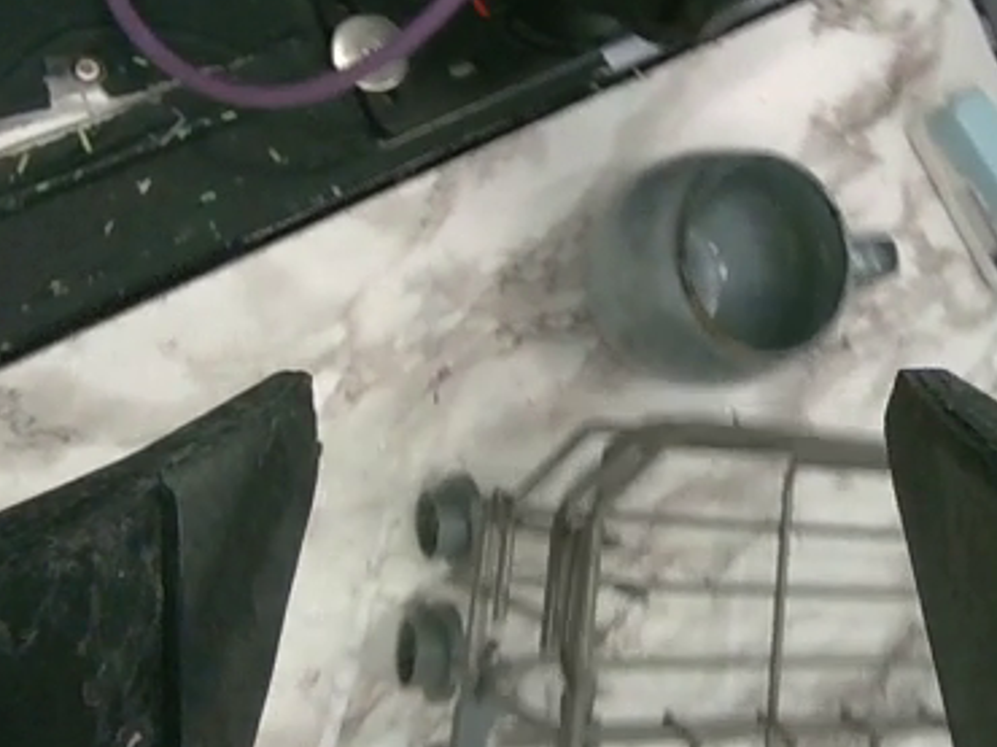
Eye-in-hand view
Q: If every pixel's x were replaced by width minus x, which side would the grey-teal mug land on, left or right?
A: left
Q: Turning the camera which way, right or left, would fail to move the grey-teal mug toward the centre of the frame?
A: left
